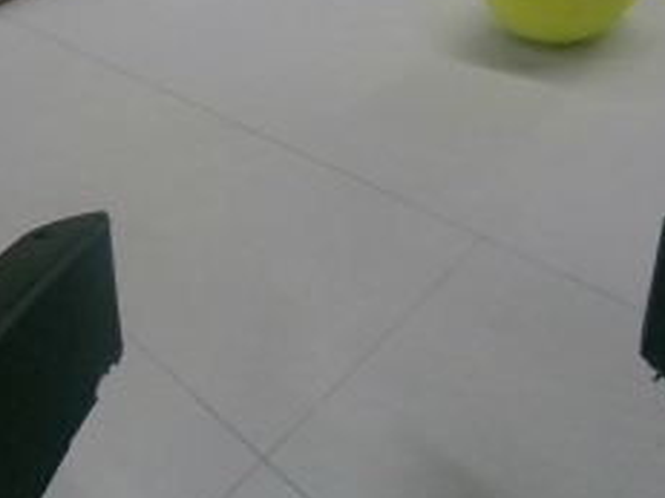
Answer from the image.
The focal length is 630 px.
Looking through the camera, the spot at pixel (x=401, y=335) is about 17.3 centimetres away.
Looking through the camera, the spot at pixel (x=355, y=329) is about 17.6 centimetres away.
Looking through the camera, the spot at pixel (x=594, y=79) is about 24.6 centimetres away.
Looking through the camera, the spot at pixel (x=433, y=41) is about 28.4 centimetres away.
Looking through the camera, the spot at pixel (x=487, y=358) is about 16.5 centimetres away.
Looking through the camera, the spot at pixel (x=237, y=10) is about 33.6 centimetres away.
